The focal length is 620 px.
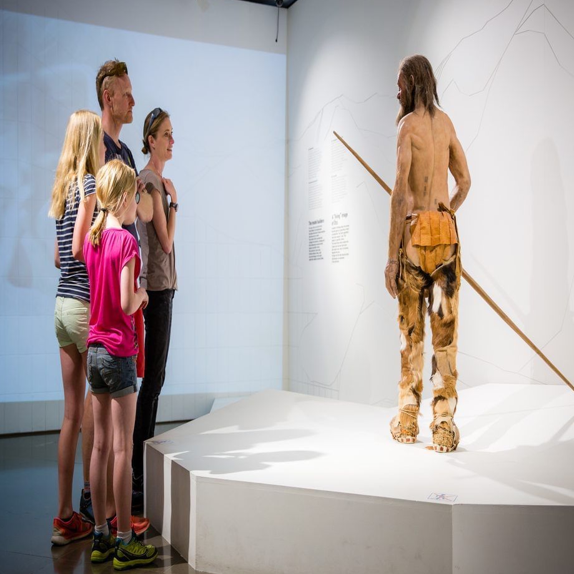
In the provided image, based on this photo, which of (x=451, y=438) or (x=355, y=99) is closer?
(x=451, y=438)

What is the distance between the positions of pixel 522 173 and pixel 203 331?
328 cm

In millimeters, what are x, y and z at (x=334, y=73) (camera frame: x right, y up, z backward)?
(408, 1837, -5324)

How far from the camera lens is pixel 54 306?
17.1ft

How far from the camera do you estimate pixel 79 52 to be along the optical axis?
5.34 m

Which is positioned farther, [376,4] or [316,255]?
[316,255]

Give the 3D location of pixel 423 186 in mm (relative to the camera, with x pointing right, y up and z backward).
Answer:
(618, 454, -2797)

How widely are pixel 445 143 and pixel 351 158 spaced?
2.31 meters

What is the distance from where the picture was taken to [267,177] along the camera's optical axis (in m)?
6.10

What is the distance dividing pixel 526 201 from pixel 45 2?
4.28 m

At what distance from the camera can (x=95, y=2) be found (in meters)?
5.40

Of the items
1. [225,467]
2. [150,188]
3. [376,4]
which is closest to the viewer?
[225,467]

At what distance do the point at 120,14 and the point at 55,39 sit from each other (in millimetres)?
625

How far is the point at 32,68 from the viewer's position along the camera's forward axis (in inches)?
204

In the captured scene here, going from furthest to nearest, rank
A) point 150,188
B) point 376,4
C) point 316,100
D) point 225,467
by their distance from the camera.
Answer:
point 316,100
point 376,4
point 150,188
point 225,467

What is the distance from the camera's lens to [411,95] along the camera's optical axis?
9.28ft

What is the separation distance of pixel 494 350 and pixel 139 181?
7.42 ft

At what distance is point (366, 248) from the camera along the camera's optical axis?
4857mm

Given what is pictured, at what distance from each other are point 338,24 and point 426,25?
4.09ft

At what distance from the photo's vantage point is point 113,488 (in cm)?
260

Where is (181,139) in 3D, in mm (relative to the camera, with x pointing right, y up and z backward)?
(-977, 1364, -5707)

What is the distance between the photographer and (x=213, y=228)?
19.1ft

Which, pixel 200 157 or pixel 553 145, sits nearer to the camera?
pixel 553 145
